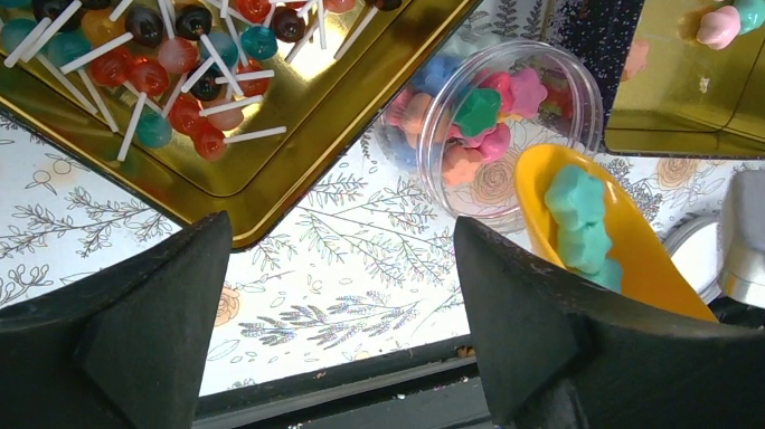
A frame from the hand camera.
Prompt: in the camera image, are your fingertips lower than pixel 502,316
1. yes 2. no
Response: 2.

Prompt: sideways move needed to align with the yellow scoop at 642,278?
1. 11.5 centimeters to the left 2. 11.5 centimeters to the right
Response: 2.

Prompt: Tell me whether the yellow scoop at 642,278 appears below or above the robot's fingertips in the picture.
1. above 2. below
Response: 2.

